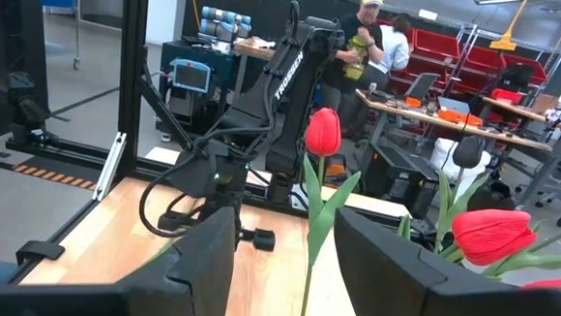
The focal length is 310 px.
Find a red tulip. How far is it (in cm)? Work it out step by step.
Position in the image: (492, 233)
Endpoints: (486, 209), (502, 258)
Span in the image = √((502 − 486)² + (258 − 209)²) = 52 px
Actual span ≈ 3.3 cm
Depth = focal length × actual span ÷ span in the image = 310 × 3.3 ÷ 52 = 19.7 cm
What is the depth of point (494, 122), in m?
3.44
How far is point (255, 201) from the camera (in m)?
0.73
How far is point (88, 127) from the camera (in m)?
2.79
